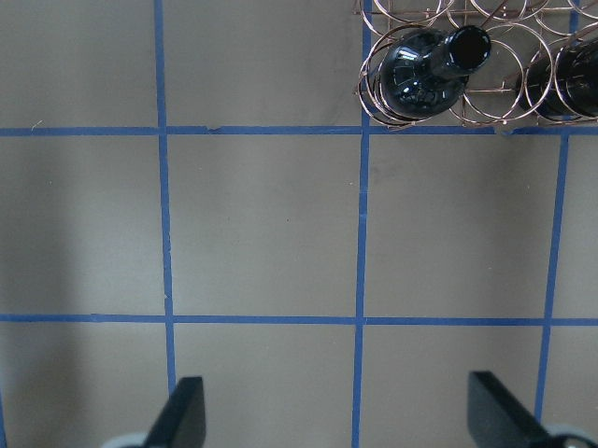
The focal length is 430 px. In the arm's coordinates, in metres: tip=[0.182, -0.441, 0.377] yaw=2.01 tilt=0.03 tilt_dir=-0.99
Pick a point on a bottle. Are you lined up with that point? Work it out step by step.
Bottle: at (426, 67)
Going straight down, the gripper lands at: (321, 240)
Offset right in the picture: about 0.076 m
Offset up in the picture: about 0.154 m
Picture right, in the arm's axes = (cos(yaw), sin(yaw)) = (cos(2.01), sin(2.01)) = (-0.425, 0.905)
Picture up, in the arm's axes = (-sin(yaw), cos(yaw)) = (-0.905, -0.425)
Move = offset right * picture right + offset up * picture up = 0.076 * (-0.425, 0.905) + 0.154 * (-0.905, -0.425) = (-0.172, 0.003) m
New position = tip + move = (0.182, -0.441) + (-0.172, 0.003) = (0.010, -0.438) m
Length of the move = sqrt((-0.172)^2 + 0.003^2) = 0.172 m
Lined up (within 0.02 m)? 0.172 >= 0.02, so no
